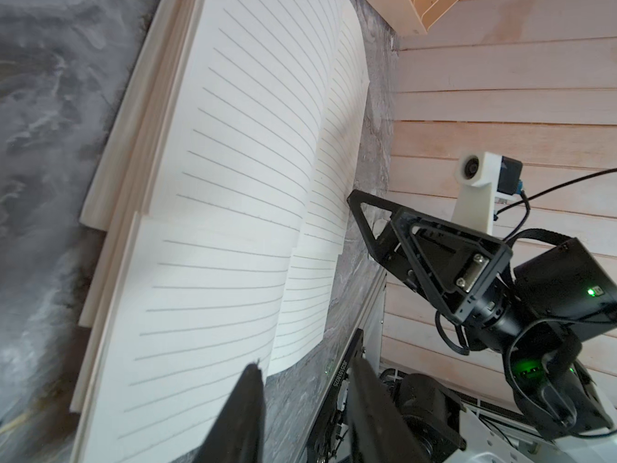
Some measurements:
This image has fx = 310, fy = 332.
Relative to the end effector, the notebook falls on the left.
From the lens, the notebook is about 14.5 cm away.
